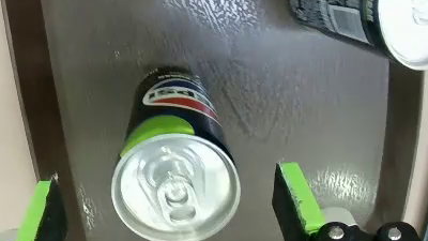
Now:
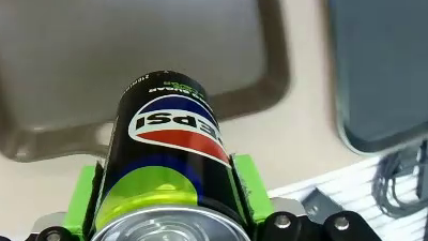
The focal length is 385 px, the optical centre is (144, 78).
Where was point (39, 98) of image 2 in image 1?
[126, 236]
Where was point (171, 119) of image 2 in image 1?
moved
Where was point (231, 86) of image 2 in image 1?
hidden
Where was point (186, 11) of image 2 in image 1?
[316, 163]
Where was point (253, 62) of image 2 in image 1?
[362, 213]
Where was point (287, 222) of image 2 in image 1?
on the gripper
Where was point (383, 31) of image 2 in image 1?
out of view
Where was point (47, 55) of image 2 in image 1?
hidden
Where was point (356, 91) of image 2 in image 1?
out of view
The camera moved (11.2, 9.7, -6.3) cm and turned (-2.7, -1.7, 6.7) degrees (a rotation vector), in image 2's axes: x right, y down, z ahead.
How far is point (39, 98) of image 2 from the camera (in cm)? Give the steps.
In image 1: (126, 236)
Lens distortion: too large to triangulate
Depth ≈ 36.9 cm
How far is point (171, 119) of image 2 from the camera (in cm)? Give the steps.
In image 1: it moved, so can't triangulate
Depth ≈ 14.1 cm
